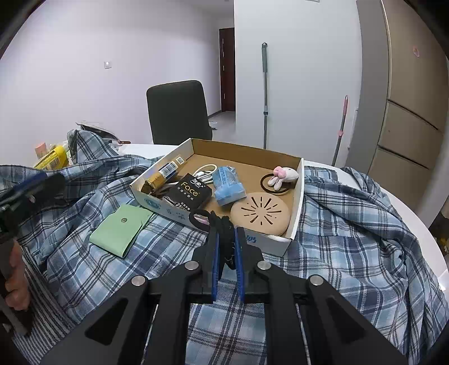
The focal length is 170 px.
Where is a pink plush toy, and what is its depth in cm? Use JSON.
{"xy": [283, 174], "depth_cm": 27.3}
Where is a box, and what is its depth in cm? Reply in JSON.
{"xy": [251, 162], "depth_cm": 34.0}
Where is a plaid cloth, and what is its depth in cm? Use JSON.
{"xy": [353, 240], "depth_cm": 19.5}
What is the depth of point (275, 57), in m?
0.930
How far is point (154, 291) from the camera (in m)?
0.060
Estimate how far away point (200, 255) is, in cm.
8.7
